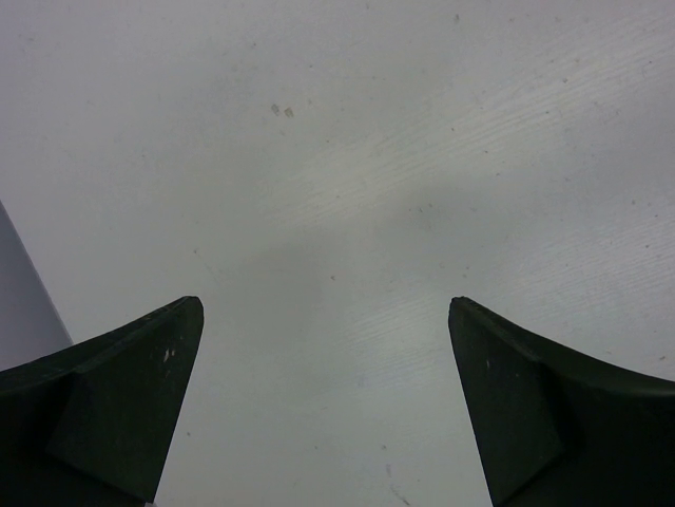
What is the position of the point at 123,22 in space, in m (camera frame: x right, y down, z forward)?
(-0.175, -0.191, 0.329)

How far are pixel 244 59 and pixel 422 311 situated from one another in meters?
0.236

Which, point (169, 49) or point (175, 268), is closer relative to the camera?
point (169, 49)

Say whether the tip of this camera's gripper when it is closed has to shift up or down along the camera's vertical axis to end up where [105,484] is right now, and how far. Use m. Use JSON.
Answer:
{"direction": "down", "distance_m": 0.033}

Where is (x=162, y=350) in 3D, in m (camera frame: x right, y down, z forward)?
(-0.051, 0.026, 0.117)

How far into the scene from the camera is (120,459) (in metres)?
0.095

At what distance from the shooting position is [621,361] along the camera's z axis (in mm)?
292

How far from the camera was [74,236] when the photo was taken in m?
0.387

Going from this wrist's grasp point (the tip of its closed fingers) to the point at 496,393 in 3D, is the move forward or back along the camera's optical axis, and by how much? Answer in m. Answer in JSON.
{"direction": "back", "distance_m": 0.043}

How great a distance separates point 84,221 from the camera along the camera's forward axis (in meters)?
0.380

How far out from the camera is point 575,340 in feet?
0.974

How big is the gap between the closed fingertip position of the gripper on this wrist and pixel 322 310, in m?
0.192

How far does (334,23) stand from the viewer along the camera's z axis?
0.292 meters

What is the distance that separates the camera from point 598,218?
277 millimetres

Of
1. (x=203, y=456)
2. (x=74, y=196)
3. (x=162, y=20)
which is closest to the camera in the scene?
(x=162, y=20)

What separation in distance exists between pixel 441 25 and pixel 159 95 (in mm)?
226

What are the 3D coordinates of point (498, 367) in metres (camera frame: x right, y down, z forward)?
(0.040, 0.028, 0.105)

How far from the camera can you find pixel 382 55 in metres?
0.289

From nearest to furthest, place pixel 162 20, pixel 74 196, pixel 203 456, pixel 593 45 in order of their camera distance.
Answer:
pixel 593 45
pixel 162 20
pixel 74 196
pixel 203 456

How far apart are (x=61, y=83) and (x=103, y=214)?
117mm

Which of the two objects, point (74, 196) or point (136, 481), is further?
point (74, 196)

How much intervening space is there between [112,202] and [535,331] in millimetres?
370

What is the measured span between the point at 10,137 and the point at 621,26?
0.501 m

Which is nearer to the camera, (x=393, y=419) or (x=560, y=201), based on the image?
(x=560, y=201)

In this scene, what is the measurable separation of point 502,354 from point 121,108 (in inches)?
14.37

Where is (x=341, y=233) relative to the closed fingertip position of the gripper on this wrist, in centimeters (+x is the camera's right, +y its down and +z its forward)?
(0.7, -3.6, 17.3)

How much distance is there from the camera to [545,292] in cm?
29.5
